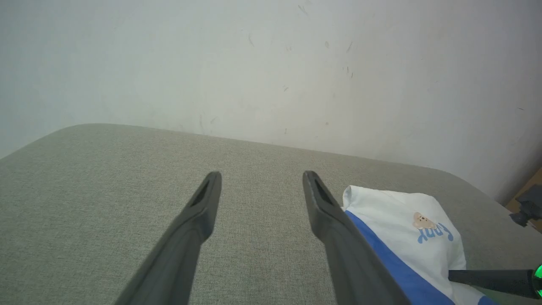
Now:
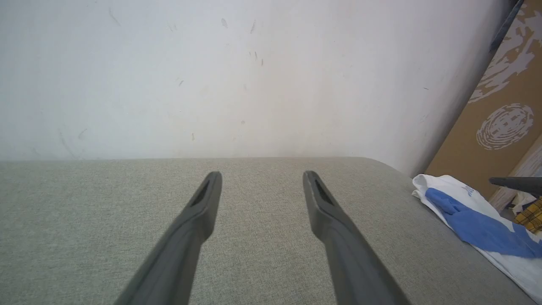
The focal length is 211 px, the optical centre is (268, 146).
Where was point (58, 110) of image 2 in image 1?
[203, 101]
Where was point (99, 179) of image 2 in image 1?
[235, 149]
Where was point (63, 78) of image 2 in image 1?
[211, 80]
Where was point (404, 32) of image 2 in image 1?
[497, 53]
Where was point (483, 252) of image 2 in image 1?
out of view
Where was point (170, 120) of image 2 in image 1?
[272, 116]
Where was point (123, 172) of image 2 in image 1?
[248, 147]
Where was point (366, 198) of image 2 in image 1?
[436, 200]
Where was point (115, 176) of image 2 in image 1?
[244, 148]
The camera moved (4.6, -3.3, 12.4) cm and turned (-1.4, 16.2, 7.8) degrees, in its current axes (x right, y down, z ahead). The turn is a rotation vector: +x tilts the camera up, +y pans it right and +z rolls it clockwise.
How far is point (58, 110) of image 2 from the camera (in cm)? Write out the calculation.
Same point in image 1: (203, 101)
Lens distortion: too large to triangulate
Depth by eye ≈ 39.0 cm
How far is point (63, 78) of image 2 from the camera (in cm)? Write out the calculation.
Same point in image 1: (211, 80)
Lens distortion: too large to triangulate
Depth by eye ≈ 37.0 cm
